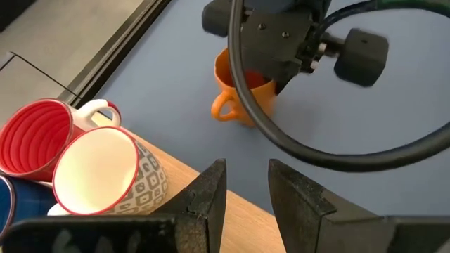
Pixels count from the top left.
Projected onto the approach axis, the distance from the fingertips to the patterned mug near (106, 176) comes to 100 mm.
Projected onto the approach axis, the distance from the fingertips to the red mug near (31, 141) comes to 154 mm.
In the wrist camera image, the vertical offset of the patterned mug near (106, 176) from the gripper's pointing line is 68 mm down.
In this image, the patterned mug near (106, 176) sits on the gripper's left.
Centering the tool tip on the red mug near (31, 141) calls for a sideways translation of 247 mm to the left.
